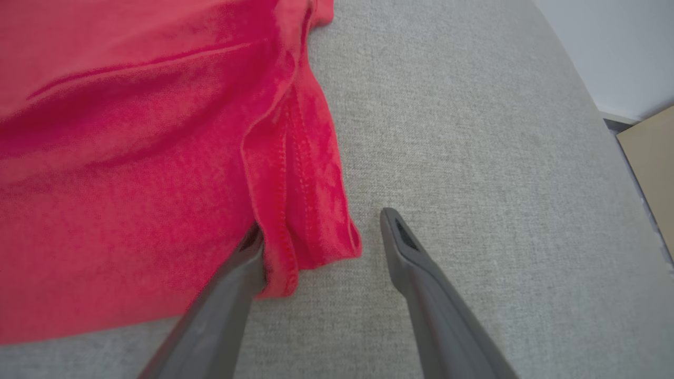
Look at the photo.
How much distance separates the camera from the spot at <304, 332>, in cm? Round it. about 9 cm
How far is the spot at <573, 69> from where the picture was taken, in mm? about 231 mm
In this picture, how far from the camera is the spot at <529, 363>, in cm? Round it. about 11 cm
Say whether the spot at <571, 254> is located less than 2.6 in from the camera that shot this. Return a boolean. false
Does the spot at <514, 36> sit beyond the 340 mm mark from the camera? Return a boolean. false
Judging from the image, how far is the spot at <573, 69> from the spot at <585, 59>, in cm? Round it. about 56 cm
